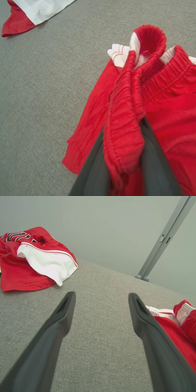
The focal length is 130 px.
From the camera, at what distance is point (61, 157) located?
15.7cm

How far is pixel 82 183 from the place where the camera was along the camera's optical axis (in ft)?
0.18

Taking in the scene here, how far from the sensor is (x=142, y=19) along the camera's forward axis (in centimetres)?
19.3

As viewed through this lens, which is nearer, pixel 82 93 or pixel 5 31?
pixel 82 93

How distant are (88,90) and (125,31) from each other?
4.14 inches

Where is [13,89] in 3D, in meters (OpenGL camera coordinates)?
(-0.129, 0.014, -0.231)

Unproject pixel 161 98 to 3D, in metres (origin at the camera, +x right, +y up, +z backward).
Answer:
(0.063, 0.000, -0.126)

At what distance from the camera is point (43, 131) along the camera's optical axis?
0.18m

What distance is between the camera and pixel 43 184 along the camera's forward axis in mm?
158

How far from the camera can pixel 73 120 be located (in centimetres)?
16.6

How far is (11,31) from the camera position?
29.0 centimetres

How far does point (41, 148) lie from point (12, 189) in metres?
0.06

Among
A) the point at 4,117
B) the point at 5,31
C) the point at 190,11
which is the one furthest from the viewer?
the point at 5,31

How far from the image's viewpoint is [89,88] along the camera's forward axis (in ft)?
0.57

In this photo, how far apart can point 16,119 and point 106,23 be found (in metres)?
0.20

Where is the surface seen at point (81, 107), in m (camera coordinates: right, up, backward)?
(-0.019, -0.012, -0.168)

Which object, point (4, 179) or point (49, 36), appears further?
point (49, 36)

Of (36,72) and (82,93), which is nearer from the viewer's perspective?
(82,93)

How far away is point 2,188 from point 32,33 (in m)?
0.25

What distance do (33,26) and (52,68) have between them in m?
0.13

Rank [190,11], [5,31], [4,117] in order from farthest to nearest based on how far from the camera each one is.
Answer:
[5,31] > [4,117] > [190,11]

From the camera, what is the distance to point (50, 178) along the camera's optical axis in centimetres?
15.6

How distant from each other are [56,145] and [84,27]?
18.4 centimetres
